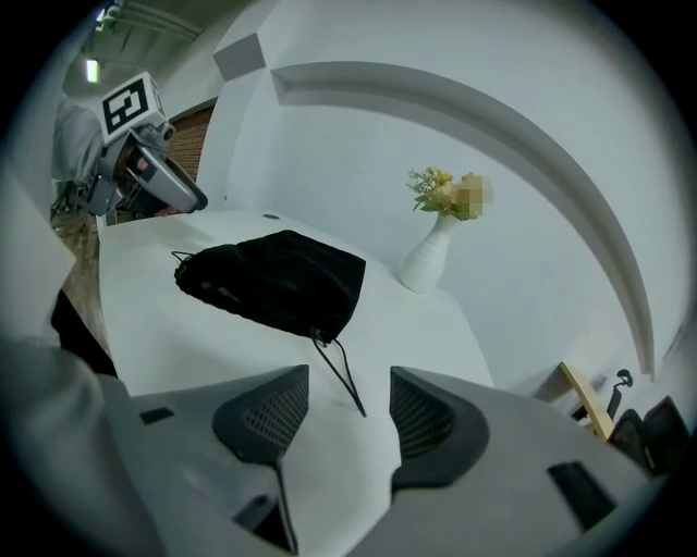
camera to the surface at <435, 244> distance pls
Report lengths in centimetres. Somewhere near 35.0 centimetres.
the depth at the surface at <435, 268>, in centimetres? Roughly 35.6 centimetres from the viewpoint.
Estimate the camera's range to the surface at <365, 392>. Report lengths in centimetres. The surface at <365, 392> sits about 13.7 centimetres away.
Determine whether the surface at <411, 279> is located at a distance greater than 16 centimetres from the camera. Yes.
